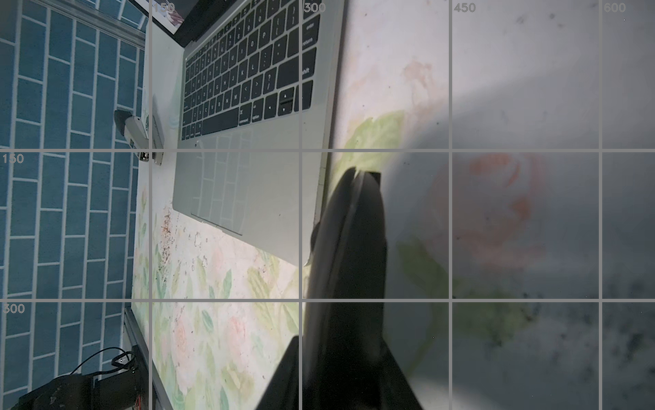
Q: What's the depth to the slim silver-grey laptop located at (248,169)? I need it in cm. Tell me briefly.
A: Estimated at 20.4 centimetres.
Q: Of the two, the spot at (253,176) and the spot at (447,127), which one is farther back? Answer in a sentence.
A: The spot at (253,176), it's more distant.
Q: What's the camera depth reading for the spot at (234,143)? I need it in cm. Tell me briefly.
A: About 22.4 centimetres from the camera.
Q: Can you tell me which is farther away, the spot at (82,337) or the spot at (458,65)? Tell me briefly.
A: the spot at (82,337)
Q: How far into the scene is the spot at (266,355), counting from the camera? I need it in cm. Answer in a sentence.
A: It's roughly 18.9 centimetres from the lens.
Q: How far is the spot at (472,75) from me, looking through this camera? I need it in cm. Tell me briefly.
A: 9.4 centimetres or so.
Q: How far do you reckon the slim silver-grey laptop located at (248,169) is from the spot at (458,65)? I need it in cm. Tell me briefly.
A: Best guess: 16.7 centimetres.
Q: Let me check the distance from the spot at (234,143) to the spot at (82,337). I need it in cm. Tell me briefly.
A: roughly 80.2 centimetres
